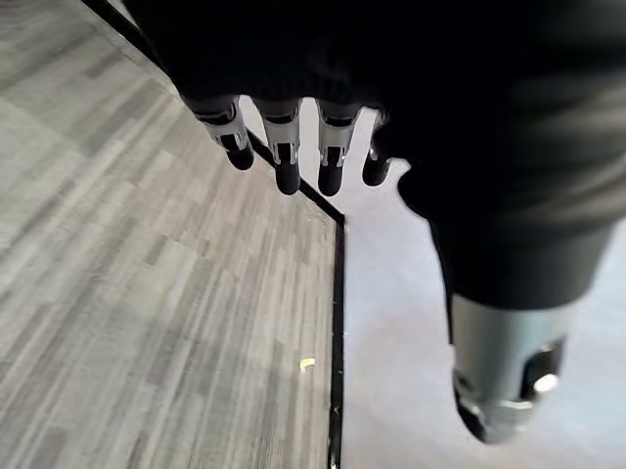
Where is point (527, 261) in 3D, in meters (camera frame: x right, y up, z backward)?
(0.043, -0.002, -0.063)

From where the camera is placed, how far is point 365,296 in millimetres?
907

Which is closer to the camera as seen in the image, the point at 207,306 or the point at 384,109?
the point at 384,109

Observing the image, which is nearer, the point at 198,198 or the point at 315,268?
the point at 198,198

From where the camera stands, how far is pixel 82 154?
2.031ft

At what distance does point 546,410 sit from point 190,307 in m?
0.68

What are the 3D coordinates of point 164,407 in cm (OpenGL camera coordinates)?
(-27.2, -27.5, -54.5)

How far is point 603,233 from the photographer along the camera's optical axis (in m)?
0.06

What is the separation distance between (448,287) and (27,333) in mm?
606

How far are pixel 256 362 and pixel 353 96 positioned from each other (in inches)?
28.62

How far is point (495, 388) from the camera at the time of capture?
0.09 metres

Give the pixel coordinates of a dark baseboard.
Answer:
[336,323]

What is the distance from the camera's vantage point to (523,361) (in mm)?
77

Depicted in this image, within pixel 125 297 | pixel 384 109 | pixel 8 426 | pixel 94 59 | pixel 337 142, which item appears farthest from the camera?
pixel 94 59

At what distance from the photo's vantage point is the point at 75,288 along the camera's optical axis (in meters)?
0.52

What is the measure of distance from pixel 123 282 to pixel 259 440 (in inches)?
16.59

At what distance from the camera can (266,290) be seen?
0.81 m

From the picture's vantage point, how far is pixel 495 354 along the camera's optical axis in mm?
81
